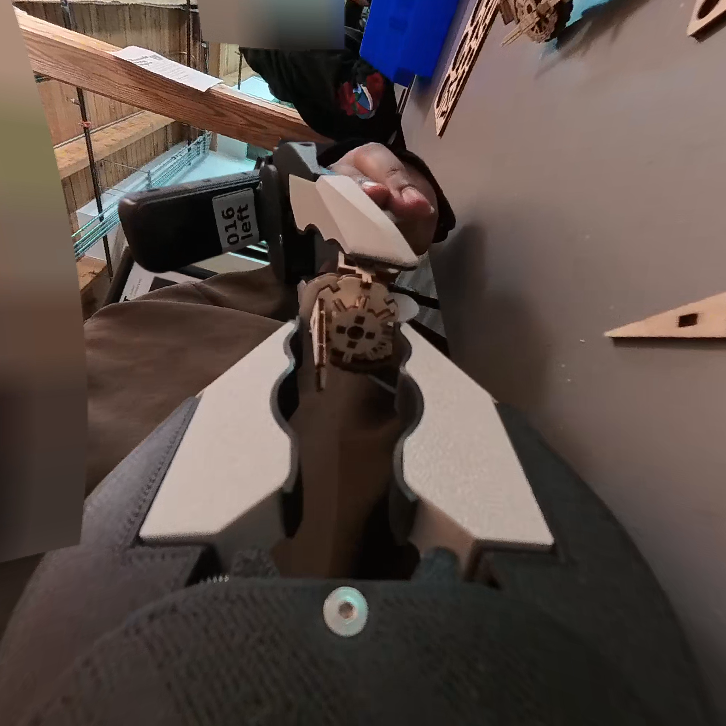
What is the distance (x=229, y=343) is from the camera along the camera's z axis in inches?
12.28

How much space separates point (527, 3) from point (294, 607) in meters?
0.27

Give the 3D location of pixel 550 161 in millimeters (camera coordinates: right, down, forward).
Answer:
(87, -94, 176)

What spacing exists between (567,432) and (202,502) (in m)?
0.11

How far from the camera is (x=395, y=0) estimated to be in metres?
0.45

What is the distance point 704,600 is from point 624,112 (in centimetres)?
15.3

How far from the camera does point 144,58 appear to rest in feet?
5.34

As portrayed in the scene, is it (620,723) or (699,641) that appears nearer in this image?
(620,723)

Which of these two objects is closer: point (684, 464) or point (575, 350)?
point (684, 464)

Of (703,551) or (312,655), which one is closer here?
(312,655)

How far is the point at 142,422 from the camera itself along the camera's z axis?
24.4 centimetres

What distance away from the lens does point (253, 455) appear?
7.7cm

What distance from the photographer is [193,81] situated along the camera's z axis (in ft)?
5.33

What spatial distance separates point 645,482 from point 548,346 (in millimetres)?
60

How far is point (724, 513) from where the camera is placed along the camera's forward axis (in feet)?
0.27

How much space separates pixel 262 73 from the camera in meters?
1.34

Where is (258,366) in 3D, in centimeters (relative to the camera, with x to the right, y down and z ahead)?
(-3.0, 0.1, 10.4)

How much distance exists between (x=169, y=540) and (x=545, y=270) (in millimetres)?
162

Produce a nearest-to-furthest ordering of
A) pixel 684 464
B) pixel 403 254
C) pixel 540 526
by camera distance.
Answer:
pixel 540 526 < pixel 684 464 < pixel 403 254

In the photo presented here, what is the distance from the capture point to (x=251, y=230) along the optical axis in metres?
0.25

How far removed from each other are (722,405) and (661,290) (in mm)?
36

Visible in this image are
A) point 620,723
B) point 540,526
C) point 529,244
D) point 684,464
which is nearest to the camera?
point 620,723

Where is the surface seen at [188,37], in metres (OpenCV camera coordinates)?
(-2.280, -4.184, 4.588)
